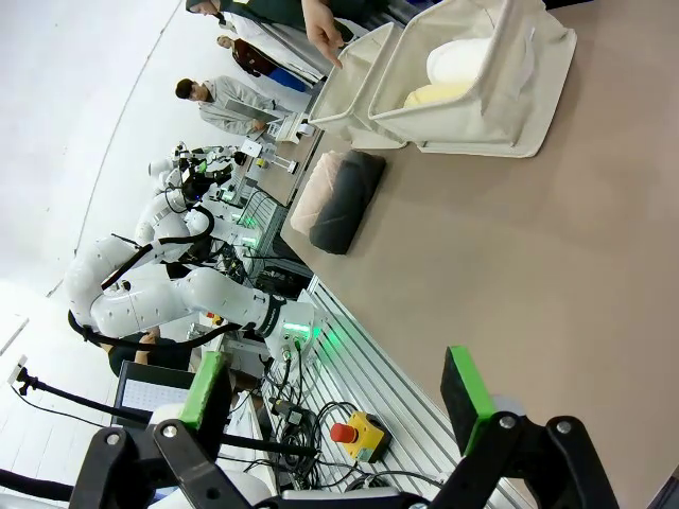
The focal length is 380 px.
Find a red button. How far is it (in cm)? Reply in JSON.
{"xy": [343, 434], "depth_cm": 66.3}
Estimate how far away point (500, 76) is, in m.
0.374
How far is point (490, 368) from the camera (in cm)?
38.5
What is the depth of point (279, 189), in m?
2.354
